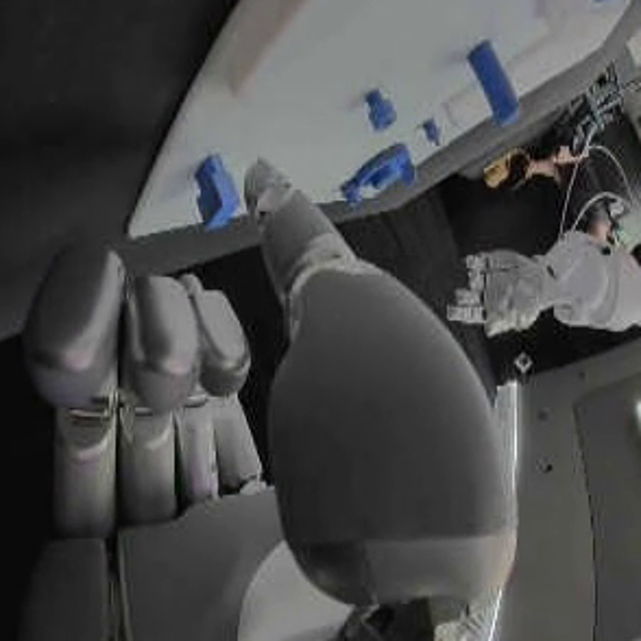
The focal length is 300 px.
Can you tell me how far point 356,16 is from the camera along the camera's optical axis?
78mm

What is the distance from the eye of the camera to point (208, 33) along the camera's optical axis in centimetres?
7.7

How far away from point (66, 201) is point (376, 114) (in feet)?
0.499

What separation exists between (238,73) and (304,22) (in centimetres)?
2.6

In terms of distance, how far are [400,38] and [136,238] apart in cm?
18.6

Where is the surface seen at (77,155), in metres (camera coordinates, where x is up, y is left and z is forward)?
(0.054, 0.094, 0.083)

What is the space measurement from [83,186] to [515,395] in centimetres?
299.0

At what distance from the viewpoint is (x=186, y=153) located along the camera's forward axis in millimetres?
122

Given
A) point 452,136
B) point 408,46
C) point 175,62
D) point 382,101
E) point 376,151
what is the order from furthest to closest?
1. point 452,136
2. point 376,151
3. point 382,101
4. point 408,46
5. point 175,62

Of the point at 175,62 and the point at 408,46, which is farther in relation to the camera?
the point at 408,46

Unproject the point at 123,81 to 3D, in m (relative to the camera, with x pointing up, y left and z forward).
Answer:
(0.066, 0.064, 0.072)

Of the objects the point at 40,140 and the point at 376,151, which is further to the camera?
the point at 376,151

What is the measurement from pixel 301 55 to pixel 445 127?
276 millimetres

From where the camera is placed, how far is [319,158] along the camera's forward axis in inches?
8.23

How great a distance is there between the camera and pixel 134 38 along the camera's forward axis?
6.1 cm

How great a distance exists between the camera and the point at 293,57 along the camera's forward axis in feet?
0.278

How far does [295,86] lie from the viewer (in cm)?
10.0

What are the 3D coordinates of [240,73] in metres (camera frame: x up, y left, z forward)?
(0.067, 0.024, 0.083)

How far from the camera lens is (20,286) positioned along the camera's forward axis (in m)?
0.119

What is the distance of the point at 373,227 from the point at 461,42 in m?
1.475

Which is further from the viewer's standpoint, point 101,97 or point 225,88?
point 225,88

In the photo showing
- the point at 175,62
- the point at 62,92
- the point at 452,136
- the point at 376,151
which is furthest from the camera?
the point at 452,136

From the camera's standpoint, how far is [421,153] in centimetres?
36.0
